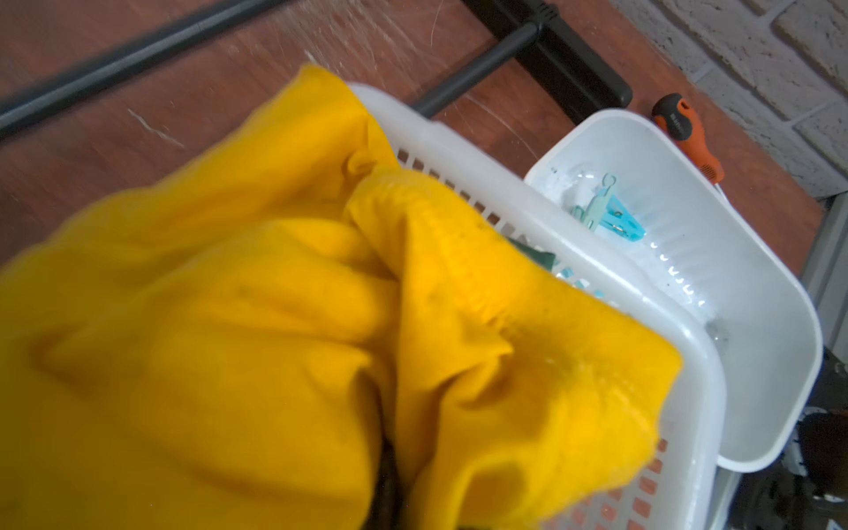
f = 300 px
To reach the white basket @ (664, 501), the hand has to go right.
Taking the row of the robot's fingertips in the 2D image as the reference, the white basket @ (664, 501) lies below it.
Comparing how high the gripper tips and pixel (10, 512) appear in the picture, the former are higher.
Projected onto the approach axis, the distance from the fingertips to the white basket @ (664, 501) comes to 1.8 cm.
